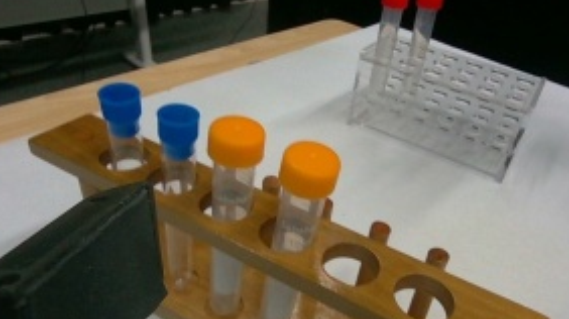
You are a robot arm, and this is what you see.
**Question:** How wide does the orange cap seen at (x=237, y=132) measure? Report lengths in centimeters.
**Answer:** Approx. 2 cm.

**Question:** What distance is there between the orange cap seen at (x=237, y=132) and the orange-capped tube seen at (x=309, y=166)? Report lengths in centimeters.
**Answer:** Approx. 3 cm.

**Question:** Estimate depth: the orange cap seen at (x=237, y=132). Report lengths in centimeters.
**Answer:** Approx. 16 cm.

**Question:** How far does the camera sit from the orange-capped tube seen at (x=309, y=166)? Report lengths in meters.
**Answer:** Approx. 0.15 m.

